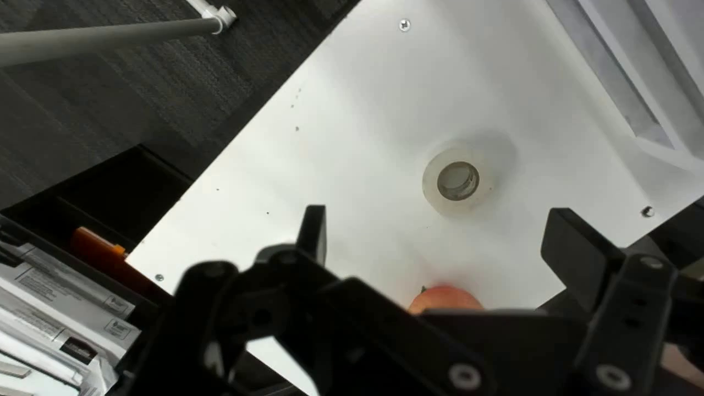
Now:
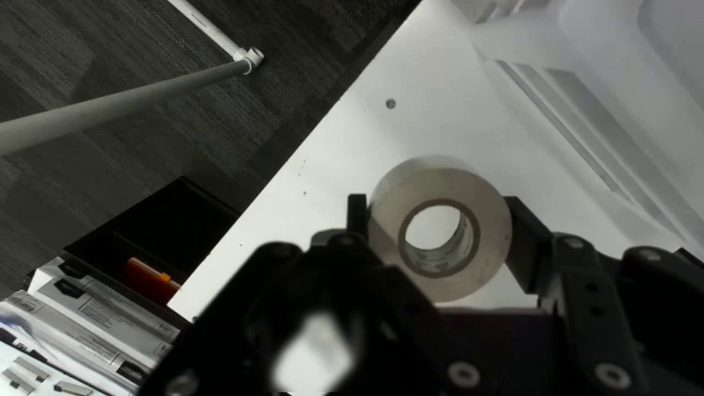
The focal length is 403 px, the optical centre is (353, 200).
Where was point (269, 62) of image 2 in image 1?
[241, 24]
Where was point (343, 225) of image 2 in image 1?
[338, 169]
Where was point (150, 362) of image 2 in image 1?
[100, 338]
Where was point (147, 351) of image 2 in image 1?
[97, 327]
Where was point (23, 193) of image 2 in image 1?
out of view
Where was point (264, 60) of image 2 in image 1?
[236, 21]
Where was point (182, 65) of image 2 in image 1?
[143, 20]
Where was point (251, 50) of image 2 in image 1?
[222, 9]
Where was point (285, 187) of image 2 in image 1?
[273, 121]
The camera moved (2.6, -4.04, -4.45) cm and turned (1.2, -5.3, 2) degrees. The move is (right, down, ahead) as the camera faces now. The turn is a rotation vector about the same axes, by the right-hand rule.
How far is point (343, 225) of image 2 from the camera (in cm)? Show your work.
In image 1: (338, 169)
Lens distortion: small
Corrected for the turn = (338, 169) rotated by (-1.2, 5.3, -2) degrees = (374, 177)
Disparity in y = 177 − 225 = -48 px
Pixels from centre = 177 − 200 = -23 px
Depth = (focal length × move down − pixels from centre × move ahead) ÷ disparity = (403 × (-4.04) − (-23) × (-4.45)) ÷ (-48) = (-1628.12 − 102.35) ÷ (-48) = -1730.47 ÷ (-48) = 36.1 cm
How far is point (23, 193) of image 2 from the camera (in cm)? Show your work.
In image 1: out of view, so can't triangulate
Depth ≈ 131.3 cm
